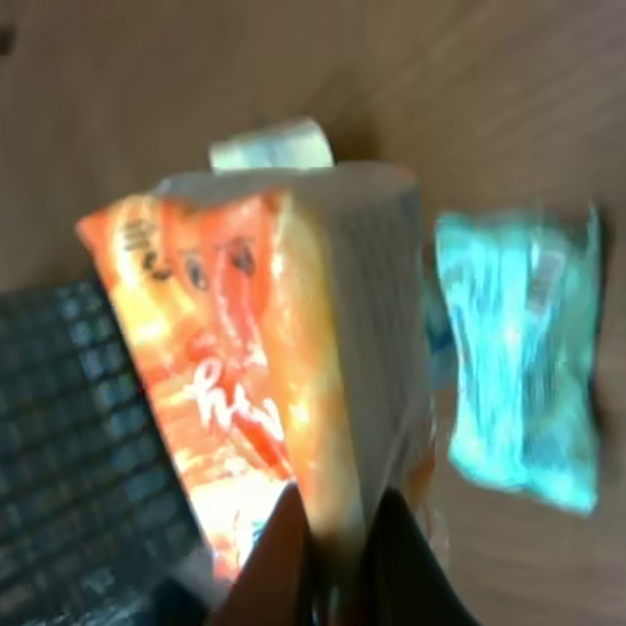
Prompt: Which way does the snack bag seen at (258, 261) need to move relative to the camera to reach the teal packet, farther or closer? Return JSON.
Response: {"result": "farther"}

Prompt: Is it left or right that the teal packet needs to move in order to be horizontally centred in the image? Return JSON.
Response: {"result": "left"}

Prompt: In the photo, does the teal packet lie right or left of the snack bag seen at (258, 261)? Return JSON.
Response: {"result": "right"}

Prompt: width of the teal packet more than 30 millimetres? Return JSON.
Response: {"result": true}

